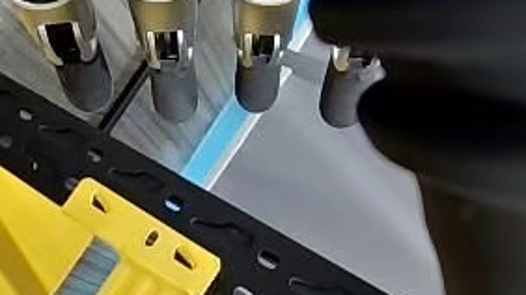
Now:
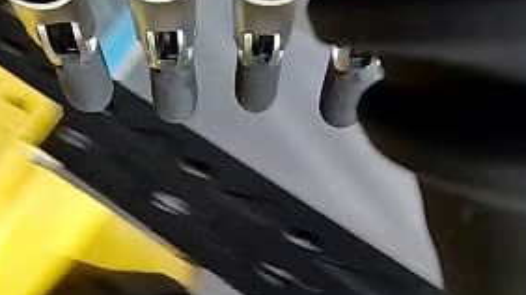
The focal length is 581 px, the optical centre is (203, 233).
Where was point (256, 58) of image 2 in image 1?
on the gripper
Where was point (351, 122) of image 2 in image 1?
on the gripper
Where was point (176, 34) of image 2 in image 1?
on the gripper
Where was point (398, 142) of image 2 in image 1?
on the gripper
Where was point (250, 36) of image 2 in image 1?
on the gripper
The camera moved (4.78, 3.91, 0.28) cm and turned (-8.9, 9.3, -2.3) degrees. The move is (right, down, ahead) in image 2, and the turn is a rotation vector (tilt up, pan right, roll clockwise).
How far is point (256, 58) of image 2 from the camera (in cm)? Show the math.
In image 1: it moves with the camera, so can't triangulate
Depth by eye ≈ 17.7 cm
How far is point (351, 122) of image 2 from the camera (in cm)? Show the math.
In image 1: it moves with the camera, so can't triangulate
Depth by eye ≈ 19.5 cm
